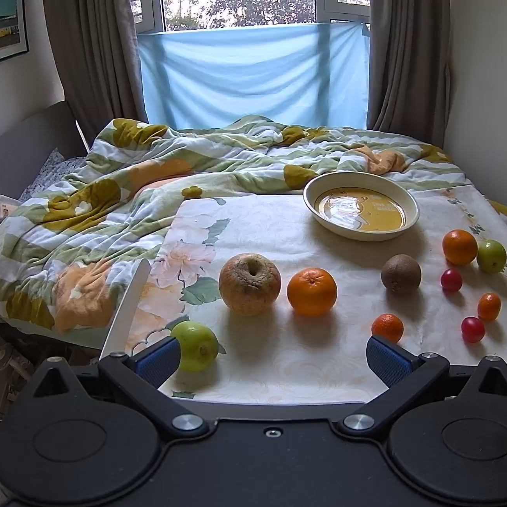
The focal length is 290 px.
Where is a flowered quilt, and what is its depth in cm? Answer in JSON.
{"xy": [55, 270], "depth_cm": 68.1}
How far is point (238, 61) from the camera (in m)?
1.27
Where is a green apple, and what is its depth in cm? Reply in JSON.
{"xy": [491, 254], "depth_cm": 34.7}
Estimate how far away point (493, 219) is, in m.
0.46
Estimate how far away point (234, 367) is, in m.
0.29
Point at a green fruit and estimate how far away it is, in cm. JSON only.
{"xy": [198, 342], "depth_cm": 27.1}
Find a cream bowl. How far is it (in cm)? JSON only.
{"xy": [322, 183], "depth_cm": 51.1}
